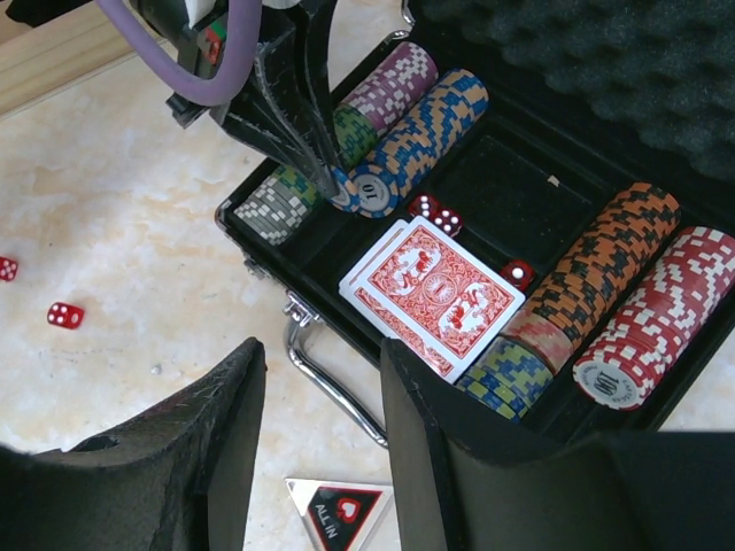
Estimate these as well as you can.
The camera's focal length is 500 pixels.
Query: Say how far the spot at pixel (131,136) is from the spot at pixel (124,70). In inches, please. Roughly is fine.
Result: Looks like 3 in.
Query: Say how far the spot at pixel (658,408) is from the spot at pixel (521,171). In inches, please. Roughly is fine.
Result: Looks like 7 in.
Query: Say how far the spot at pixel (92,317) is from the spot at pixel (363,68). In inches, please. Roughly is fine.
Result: Looks like 11 in.
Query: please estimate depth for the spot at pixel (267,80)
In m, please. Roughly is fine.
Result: It's 0.22 m away.
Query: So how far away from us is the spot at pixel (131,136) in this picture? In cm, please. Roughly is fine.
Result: The depth is 41 cm.
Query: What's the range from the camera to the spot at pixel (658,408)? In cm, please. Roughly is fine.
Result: Its depth is about 28 cm.
